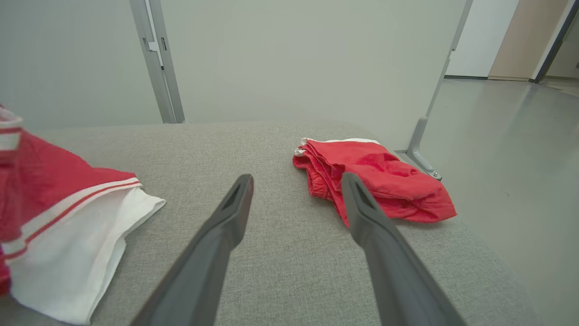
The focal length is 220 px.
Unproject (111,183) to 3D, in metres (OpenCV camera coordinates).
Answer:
(-0.178, 0.019, 0.219)

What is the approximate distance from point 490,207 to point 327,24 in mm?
1025

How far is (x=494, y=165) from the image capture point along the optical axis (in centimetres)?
128.7

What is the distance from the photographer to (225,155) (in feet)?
1.167

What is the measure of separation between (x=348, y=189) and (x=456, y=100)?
2852 millimetres

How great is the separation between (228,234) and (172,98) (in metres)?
0.800

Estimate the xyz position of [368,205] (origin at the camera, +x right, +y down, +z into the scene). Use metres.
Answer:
(0.030, 0.016, 0.086)

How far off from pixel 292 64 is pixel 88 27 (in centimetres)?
59.5

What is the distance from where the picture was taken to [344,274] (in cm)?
21.1

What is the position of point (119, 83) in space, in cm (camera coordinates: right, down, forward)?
(-53.4, -25.1, 68.7)

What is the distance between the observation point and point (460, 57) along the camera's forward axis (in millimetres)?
2899

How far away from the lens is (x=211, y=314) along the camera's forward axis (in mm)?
62

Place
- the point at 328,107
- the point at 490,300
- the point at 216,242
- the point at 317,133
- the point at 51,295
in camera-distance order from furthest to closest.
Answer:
the point at 328,107 > the point at 317,133 > the point at 490,300 > the point at 51,295 > the point at 216,242

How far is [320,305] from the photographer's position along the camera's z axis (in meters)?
0.190

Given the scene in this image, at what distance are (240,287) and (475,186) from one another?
4.361ft

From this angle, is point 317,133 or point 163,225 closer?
point 163,225

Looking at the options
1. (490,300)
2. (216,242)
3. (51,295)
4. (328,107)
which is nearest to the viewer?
(216,242)

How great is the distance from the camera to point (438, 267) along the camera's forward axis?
223mm

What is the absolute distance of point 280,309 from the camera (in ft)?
0.610

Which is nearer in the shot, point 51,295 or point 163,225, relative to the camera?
point 51,295

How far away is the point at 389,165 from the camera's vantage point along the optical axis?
325mm

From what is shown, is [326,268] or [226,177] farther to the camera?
[226,177]

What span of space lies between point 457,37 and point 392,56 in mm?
255
